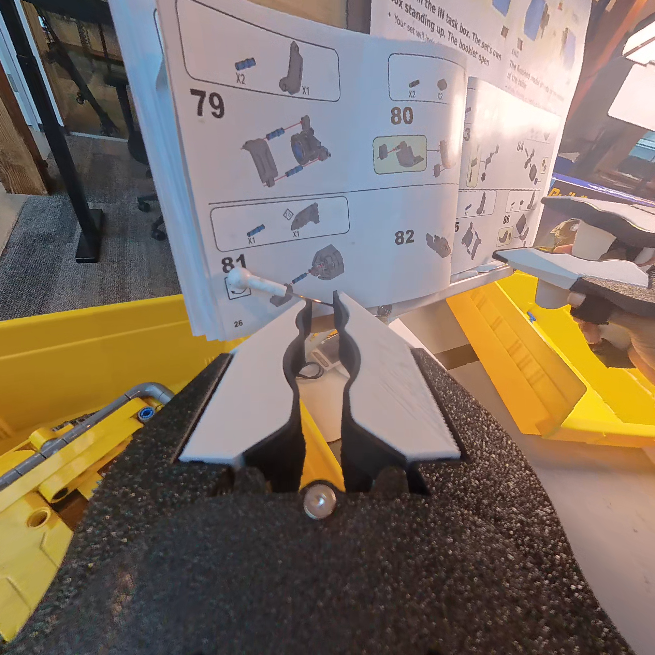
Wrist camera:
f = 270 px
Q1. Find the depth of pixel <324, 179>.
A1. 127 millimeters

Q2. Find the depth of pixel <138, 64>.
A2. 87 millimeters

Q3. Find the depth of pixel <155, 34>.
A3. 87 millimeters

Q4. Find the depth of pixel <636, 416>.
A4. 375 millimeters

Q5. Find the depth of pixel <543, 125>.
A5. 245 millimeters

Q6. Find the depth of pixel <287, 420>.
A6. 72 millimeters

